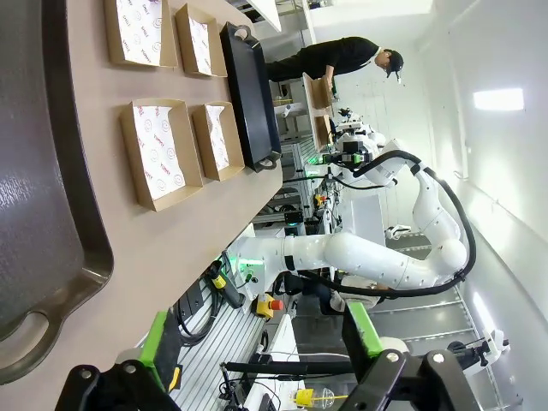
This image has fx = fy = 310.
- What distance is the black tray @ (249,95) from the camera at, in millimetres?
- 842 mm
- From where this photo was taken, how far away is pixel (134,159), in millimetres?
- 365 mm
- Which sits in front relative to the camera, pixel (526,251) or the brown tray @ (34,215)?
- the brown tray @ (34,215)
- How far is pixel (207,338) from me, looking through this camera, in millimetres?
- 767 mm
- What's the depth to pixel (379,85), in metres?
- 4.376 m
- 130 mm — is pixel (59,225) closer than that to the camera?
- no
